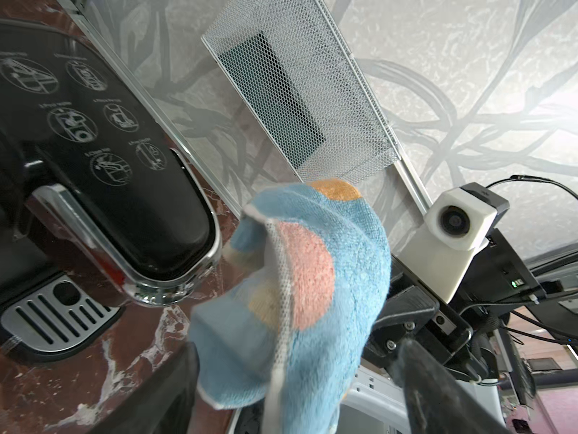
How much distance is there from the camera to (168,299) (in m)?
0.173

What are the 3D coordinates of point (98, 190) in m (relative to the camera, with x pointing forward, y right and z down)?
(0.154, -0.116, -0.015)

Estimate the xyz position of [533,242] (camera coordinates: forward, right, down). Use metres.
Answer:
(0.520, 0.549, 0.054)

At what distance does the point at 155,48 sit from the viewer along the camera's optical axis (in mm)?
552

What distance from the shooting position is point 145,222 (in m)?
0.168

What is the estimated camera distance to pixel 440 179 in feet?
1.697

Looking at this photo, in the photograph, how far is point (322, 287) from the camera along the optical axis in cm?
10.0

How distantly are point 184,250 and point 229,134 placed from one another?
0.473 meters

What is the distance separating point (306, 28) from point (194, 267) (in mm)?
436

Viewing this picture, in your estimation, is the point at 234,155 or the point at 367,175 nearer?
the point at 367,175

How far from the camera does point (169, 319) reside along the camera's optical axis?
1.256 feet

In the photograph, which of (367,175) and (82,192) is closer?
(82,192)

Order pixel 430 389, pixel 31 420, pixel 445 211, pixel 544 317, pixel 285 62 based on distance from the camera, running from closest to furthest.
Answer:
pixel 430 389, pixel 445 211, pixel 31 420, pixel 285 62, pixel 544 317

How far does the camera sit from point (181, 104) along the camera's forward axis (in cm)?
59.9

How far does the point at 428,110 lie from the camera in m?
0.462

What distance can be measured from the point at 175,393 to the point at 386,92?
1.744 ft

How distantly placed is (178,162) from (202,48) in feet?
1.453

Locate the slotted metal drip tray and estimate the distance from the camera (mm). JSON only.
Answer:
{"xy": [55, 319], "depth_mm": 274}
